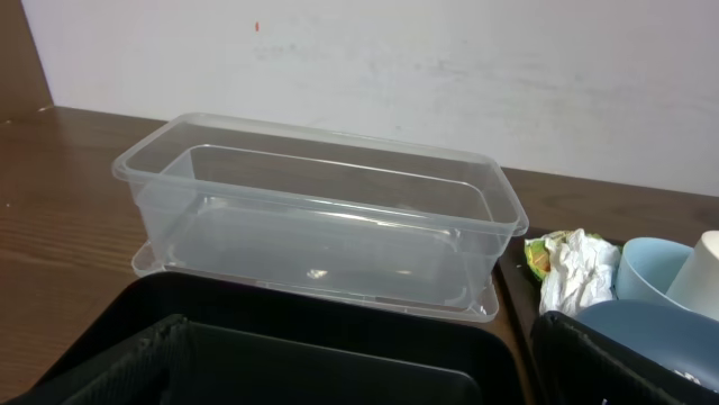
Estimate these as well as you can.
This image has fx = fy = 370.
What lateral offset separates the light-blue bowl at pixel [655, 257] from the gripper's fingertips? 30.7 centimeters to the right, roughly.
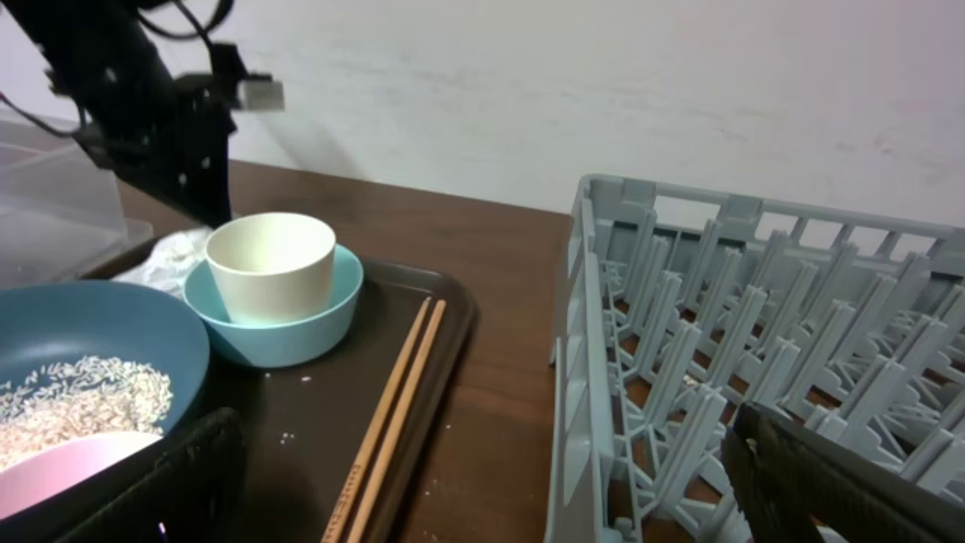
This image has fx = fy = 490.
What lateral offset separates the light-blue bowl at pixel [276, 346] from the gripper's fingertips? 12.6 centimeters to the left, roughly.
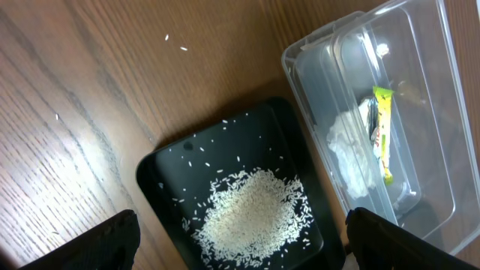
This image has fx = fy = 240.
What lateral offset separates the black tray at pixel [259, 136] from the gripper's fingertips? 2.3 centimeters to the right, roughly.
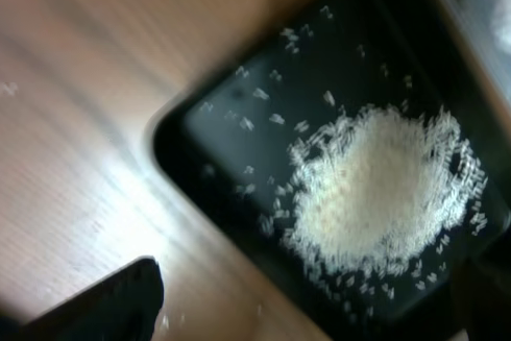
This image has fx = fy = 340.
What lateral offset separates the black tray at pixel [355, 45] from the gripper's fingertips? 3.6 centimeters to the right, roughly.
